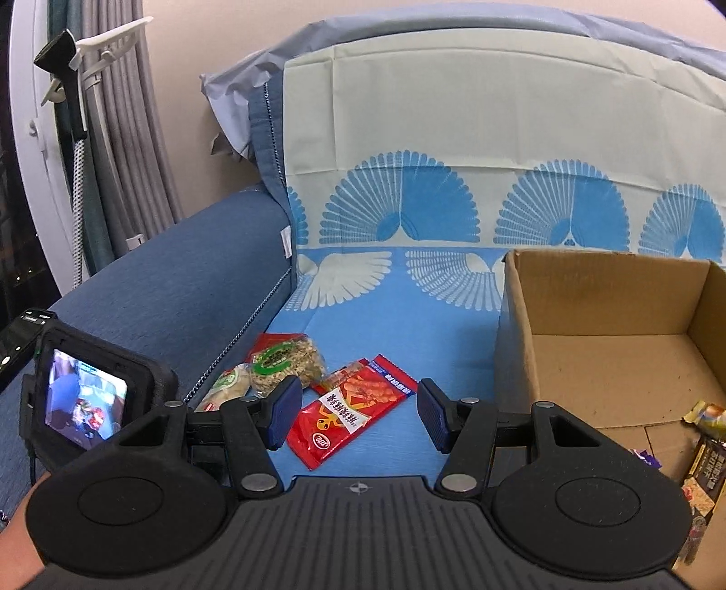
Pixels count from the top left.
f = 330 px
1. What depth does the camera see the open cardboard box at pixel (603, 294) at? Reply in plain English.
The depth is 0.292 m.
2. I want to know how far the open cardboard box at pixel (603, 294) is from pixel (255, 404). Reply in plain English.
Around 0.354 m.
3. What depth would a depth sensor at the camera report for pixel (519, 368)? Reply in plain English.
0.191 m or so.
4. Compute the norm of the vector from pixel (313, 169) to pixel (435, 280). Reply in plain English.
Around 0.282 m.
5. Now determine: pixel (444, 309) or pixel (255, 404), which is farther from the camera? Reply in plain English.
Pixel (444, 309), by depth.
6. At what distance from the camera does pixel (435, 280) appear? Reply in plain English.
0.524 m or so.
